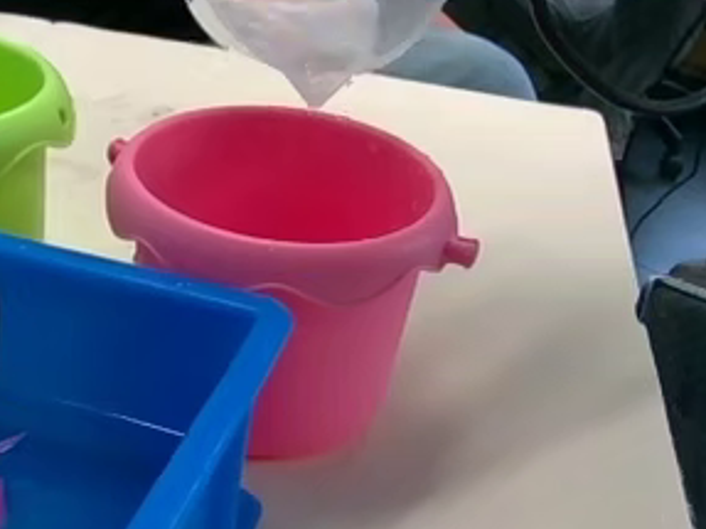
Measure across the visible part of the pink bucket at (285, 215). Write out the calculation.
Real size ≈ 11.9 cm
Edge pixels: (220, 109), (388, 381)
Apparent size = √((388 - 220)² + (381 - 109)²) = 320 px
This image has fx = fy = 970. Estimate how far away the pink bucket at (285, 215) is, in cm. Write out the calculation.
Depth = focal length × real size / apparent size = 970 × 11.9 / 320 = 36.1 cm
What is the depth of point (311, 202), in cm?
37.4
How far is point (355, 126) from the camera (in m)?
0.359
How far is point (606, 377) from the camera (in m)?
0.402
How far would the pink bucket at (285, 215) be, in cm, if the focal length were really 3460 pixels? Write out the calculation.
Depth = focal length × real size / apparent size = 3460 × 11.9 / 320 = 128.7 cm
